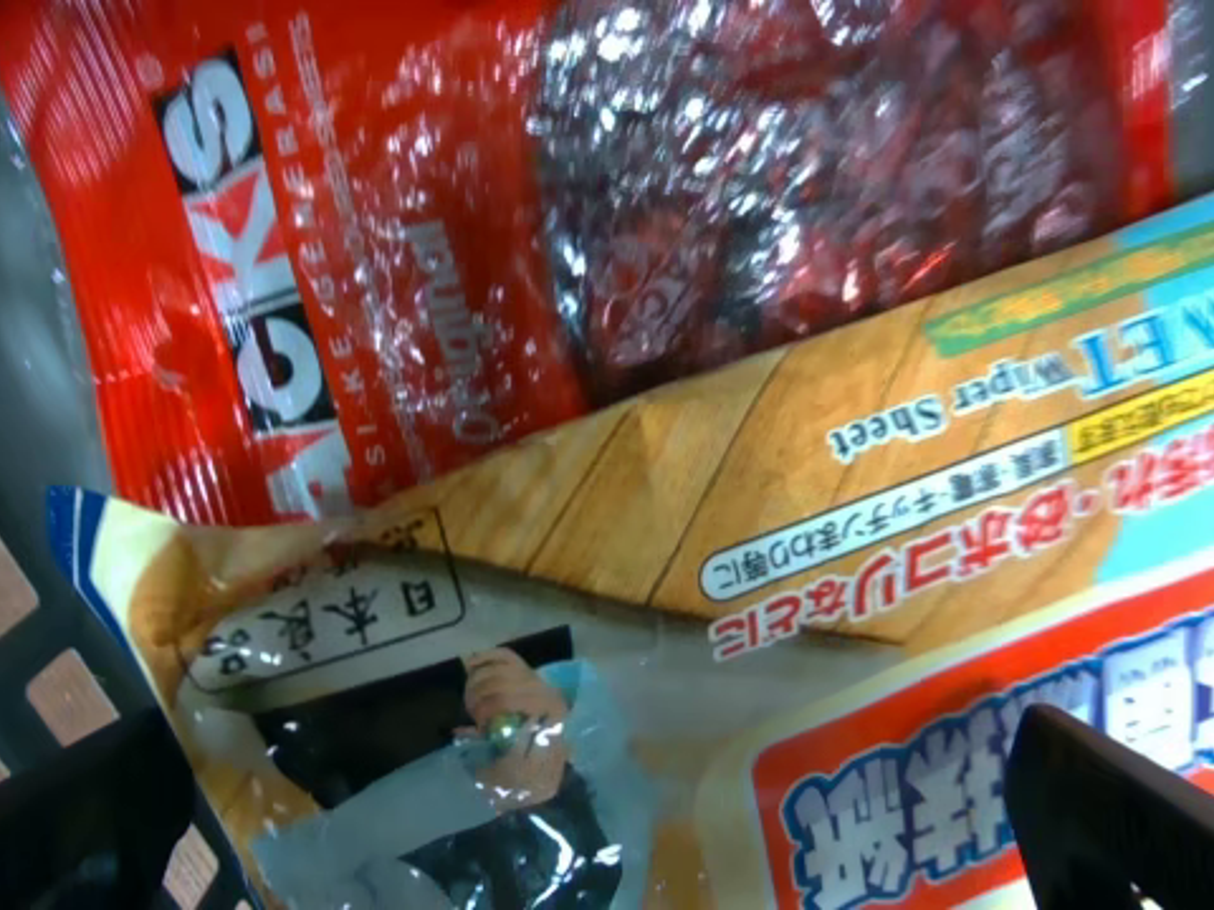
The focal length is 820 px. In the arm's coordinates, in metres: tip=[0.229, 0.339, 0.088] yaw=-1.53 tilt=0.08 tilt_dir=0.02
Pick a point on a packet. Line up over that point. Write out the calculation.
Packet: pixel (441, 218)
Going straight down, the gripper lands at: (590, 746)
Offset right in the picture ≈ -0.020 m
Offset up in the picture ≈ 0.055 m
Picture right, in the arm's axes = (cos(yaw), sin(yaw)) = (cos(-1.53), sin(-1.53)) = (0.041, -0.999)
Picture up, in the arm's axes = (-sin(yaw), cos(yaw)) = (0.999, 0.041)
Move = offset right × picture right + offset up × picture up = -0.020 × (0.041, -0.999) + 0.055 × (0.999, 0.041) = (0.054, 0.022) m
Target = tip + move = (0.229, 0.339) + (0.054, 0.022) = (0.283, 0.361) m
Distance to move = √(0.054² + 0.022²) = 0.058 m
Lined up before moving (within 0.02 m)? 0.058 ≥ 0.02, so no
